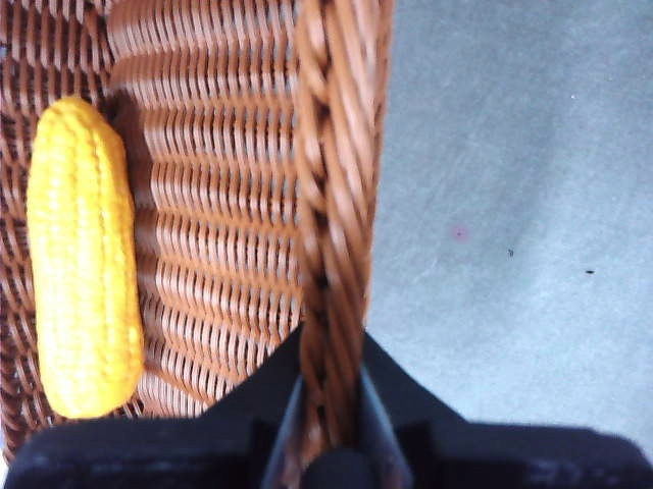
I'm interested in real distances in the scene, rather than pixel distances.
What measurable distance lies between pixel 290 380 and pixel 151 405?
0.515 ft

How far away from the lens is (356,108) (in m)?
0.09

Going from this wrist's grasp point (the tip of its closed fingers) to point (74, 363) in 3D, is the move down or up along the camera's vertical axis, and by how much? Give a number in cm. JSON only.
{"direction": "down", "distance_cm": 2.6}

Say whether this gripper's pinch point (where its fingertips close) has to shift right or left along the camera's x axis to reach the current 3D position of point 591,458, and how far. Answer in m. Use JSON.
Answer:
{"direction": "right", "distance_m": 0.030}

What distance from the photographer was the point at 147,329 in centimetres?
21.8

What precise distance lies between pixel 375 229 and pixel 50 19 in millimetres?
224

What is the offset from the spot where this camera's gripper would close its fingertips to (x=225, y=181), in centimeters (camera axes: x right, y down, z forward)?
(-4.3, -5.0, 4.7)

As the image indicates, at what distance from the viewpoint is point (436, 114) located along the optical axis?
0.33 metres

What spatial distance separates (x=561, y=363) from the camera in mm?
328

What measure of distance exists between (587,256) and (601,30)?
15.5 centimetres

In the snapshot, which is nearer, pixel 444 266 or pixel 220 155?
pixel 220 155

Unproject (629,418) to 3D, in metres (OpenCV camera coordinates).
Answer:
(0.208, 0.124, 0.326)

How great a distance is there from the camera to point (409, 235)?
334 millimetres

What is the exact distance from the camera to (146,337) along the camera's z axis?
0.718 ft

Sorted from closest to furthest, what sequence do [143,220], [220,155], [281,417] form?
[281,417]
[220,155]
[143,220]

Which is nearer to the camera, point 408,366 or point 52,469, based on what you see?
point 52,469

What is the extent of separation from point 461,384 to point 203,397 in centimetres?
20.6

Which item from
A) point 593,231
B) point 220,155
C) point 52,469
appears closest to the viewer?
point 52,469

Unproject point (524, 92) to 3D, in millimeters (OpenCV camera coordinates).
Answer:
(132, -105, 321)

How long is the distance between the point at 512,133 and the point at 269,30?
21.8cm

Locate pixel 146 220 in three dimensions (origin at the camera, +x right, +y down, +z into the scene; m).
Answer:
(-0.086, -0.010, 0.211)

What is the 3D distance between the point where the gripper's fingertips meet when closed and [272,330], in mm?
48

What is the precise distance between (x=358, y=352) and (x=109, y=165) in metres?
0.16

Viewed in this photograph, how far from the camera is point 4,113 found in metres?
0.22

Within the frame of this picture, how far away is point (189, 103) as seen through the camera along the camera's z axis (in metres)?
0.19

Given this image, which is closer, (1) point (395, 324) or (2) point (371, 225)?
(2) point (371, 225)

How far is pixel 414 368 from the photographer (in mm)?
340
